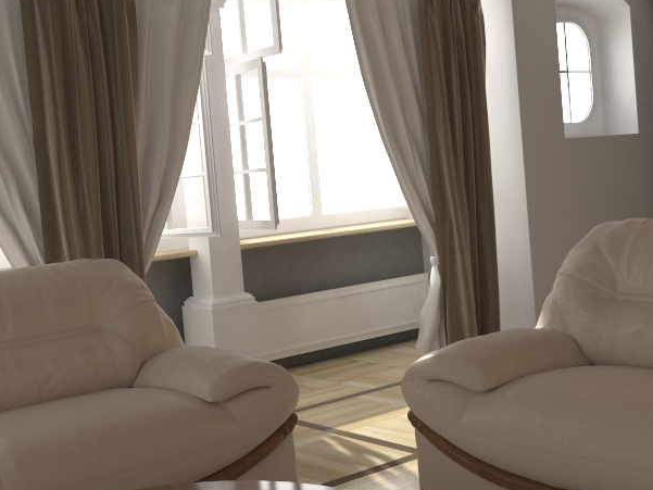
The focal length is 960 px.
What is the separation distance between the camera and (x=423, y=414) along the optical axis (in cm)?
309

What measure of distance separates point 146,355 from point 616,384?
1.62 meters

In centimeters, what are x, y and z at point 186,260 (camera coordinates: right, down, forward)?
(-79, 9, 540)

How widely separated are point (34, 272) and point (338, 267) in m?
2.91

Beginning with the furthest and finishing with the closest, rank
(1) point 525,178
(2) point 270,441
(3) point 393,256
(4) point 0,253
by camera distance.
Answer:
1. (3) point 393,256
2. (1) point 525,178
3. (4) point 0,253
4. (2) point 270,441

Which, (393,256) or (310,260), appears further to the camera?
(393,256)

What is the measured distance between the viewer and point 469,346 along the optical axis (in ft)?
10.3

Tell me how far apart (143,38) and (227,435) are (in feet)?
6.98

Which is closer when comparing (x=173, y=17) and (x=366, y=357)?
(x=173, y=17)

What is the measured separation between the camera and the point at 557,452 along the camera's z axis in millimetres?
2704

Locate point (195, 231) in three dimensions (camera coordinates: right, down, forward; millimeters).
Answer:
(-679, -67, 4937)

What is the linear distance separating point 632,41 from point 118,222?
13.1 feet

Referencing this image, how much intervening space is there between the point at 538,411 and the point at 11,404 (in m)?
1.68

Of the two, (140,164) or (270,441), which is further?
(140,164)

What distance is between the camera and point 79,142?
13.4ft

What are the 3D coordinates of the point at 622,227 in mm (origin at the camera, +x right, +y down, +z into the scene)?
(1006, -61, 3374)

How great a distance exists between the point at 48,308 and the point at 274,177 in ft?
6.56

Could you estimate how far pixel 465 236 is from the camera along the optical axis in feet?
18.4

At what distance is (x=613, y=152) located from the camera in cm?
646

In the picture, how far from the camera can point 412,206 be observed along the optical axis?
18.3ft

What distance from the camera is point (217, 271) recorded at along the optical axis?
16.8 feet

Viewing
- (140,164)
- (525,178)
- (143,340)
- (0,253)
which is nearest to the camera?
(143,340)

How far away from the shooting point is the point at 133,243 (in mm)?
4265
